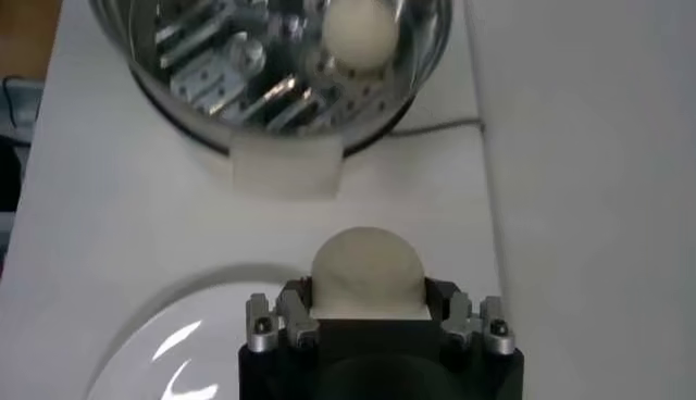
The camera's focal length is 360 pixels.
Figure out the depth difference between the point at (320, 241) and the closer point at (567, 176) About 71 millimetres.
